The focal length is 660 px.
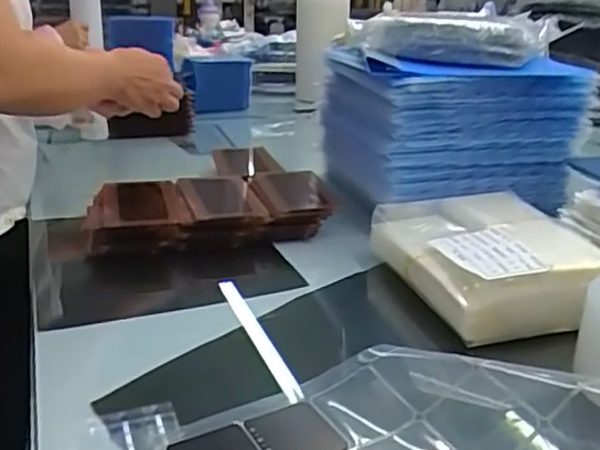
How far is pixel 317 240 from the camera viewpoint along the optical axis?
0.747 metres

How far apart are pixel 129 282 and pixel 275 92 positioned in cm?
100.6

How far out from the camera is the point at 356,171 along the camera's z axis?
799 millimetres

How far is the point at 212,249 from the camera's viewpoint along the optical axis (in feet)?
2.312

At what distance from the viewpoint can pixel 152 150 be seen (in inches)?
45.71

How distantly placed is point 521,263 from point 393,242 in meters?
0.156

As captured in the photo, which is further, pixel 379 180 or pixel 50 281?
pixel 50 281

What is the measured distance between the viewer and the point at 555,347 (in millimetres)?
542

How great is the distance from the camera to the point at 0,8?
63.1 cm

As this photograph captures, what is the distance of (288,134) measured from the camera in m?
1.710

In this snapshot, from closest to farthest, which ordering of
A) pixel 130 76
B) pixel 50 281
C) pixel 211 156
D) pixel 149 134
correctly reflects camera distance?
pixel 130 76 → pixel 50 281 → pixel 211 156 → pixel 149 134

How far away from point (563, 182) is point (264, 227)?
35.6 cm

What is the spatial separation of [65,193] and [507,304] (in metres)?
0.748

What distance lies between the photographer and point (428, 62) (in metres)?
0.739

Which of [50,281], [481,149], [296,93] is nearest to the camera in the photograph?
[481,149]

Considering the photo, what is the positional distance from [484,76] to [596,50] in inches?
32.63

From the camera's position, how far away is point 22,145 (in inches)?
32.18

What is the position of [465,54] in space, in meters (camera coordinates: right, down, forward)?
(0.178, -0.183, 0.702)

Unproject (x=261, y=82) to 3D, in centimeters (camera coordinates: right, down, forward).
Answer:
(-9.2, -34.7, 159.7)

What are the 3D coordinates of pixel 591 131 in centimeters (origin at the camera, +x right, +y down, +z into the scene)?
(55.8, -17.8, 125.1)

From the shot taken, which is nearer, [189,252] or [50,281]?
[189,252]

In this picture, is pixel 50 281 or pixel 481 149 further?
pixel 50 281

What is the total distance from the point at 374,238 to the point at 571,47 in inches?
31.36
